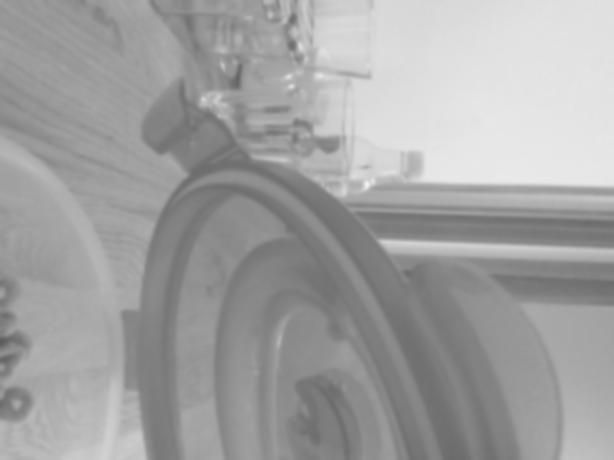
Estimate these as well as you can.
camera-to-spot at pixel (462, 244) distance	223.4cm
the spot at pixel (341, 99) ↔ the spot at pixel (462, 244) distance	178.8cm
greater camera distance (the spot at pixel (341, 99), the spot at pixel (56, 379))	The spot at pixel (341, 99)
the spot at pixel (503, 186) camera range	114.7cm
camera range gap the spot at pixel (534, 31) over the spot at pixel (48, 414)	52.2cm
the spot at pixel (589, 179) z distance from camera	110.4cm
